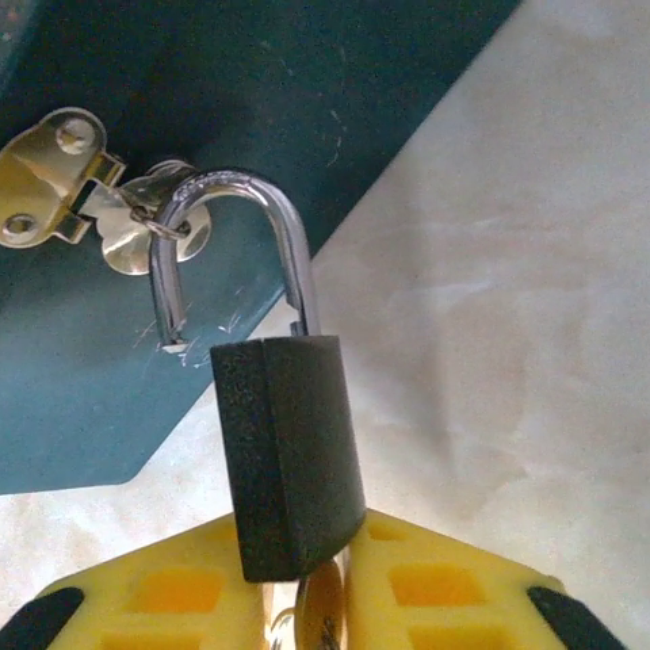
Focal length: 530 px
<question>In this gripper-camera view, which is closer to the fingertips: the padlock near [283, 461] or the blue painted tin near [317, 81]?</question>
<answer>the padlock</answer>
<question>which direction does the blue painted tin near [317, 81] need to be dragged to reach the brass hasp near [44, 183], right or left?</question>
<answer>left</answer>
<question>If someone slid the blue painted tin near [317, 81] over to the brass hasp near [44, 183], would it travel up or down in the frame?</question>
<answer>down</answer>
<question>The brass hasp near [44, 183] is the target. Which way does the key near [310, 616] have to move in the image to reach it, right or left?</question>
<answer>left</answer>
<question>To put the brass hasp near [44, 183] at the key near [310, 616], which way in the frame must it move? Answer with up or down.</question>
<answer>down</answer>
